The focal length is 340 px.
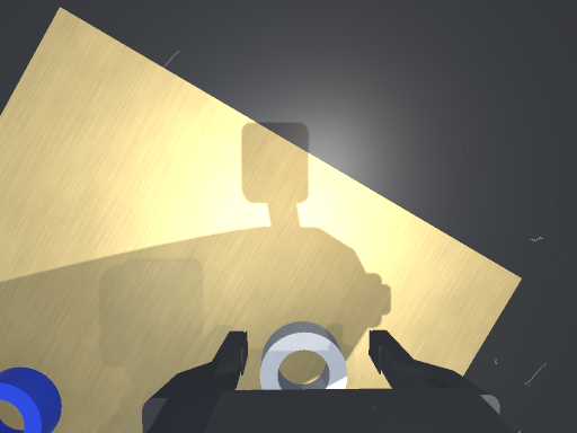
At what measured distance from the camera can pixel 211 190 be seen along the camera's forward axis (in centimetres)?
22.0

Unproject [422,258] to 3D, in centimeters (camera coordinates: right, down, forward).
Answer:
(8.8, 2.8, 22.6)

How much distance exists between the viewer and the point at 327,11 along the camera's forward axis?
21.8 centimetres

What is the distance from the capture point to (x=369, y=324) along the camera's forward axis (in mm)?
227

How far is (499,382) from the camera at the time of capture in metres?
0.232

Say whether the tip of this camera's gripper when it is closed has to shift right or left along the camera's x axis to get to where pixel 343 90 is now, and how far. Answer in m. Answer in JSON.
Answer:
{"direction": "right", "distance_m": 0.026}

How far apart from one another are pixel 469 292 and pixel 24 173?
29.9 centimetres

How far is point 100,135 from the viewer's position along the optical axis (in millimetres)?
217

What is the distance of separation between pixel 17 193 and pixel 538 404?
1.221ft

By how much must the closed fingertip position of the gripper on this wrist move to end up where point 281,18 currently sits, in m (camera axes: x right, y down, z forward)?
(-0.014, -0.184, 0.061)

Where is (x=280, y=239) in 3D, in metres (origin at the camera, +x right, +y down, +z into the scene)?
(-0.006, 0.015, 0.223)

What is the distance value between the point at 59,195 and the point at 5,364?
116 mm

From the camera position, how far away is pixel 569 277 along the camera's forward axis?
229 millimetres

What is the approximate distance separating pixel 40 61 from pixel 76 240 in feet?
0.376

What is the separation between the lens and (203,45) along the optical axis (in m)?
0.217

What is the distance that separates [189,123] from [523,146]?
21.8 centimetres

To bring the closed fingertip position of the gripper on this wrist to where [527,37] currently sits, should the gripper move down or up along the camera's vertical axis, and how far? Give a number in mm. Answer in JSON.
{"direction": "up", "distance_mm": 174}

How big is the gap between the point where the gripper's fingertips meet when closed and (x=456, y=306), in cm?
12.6

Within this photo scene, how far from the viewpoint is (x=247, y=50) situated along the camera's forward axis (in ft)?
0.714

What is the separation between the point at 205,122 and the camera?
0.218 m

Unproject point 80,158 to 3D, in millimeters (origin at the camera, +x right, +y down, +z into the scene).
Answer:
(-133, -37, 217)

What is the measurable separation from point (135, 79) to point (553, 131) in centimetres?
27.3
